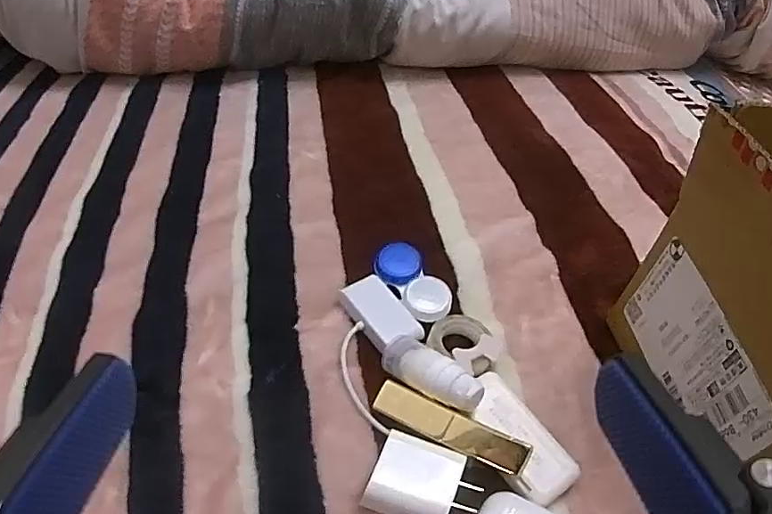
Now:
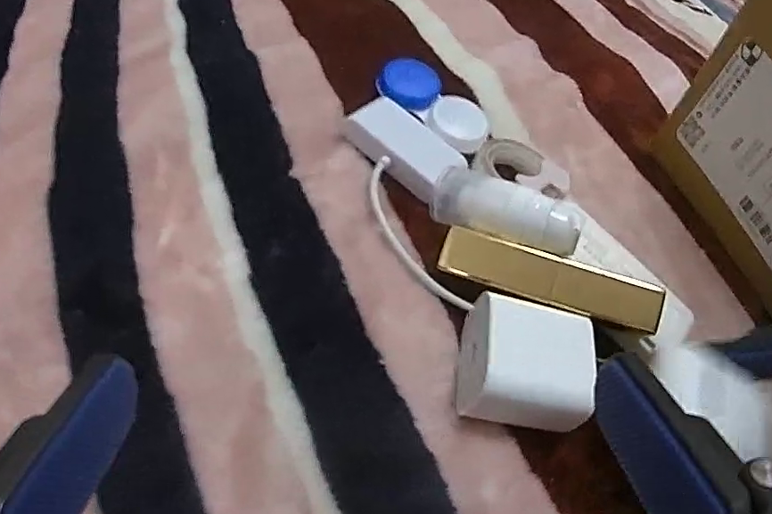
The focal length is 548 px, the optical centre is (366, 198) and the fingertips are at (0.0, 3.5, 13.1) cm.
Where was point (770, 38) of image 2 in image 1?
[690, 239]
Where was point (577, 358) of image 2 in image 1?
[443, 485]
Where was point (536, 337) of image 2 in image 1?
[415, 467]
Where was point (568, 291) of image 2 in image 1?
[455, 437]
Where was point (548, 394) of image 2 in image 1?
[415, 504]
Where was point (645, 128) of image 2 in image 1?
[611, 298]
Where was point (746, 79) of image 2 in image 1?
[672, 272]
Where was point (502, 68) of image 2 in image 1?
[490, 245]
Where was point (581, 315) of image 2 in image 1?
[461, 454]
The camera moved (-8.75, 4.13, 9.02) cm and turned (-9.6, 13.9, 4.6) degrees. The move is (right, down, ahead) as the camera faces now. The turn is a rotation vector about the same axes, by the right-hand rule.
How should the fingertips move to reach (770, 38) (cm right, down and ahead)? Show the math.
In image 1: (690, 239)
Lens distortion: too large to triangulate
Depth by eye ~ 20.1 cm
Right of the camera ~ 19.4 cm
Down from the camera ~ -7.7 cm
From the fingertips = (right, down, depth) - fingertips = (19.4, -7.7, 20.1) - (0.0, 3.5, 13.1) = (19.4, -11.2, 7.0) cm
If I closed now, would that point be between the fingertips? no
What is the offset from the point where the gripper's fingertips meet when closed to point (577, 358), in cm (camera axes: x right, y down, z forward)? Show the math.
In image 1: (443, 485)
Lens distortion: significant, but it mostly cancels in the depth
Without the rotation = (443, 485) rotated by (9.6, -13.9, -4.6) degrees = (326, 373)
Disparity in x = 326 - 577 = -251 px
Pixels from centre = 326 - 366 = -40 px
Depth = (focal length * move right - pixels from centre * move ahead) / disparity = (548 * (-8.75) - (-40) * 9.02) / (-251) = (-4795 - (-360.8)) / (-251) = -4434.2 / (-251) = 17.7 cm
Right of the camera ~ 7.4 cm
Down from the camera ~ 5.6 cm
From the fingertips = (right, down, depth) - fingertips = (7.4, 5.6, 17.7) - (0.0, 3.5, 13.1) = (7.4, 2.1, 4.6) cm
If I closed now, would that point be between the fingertips? no
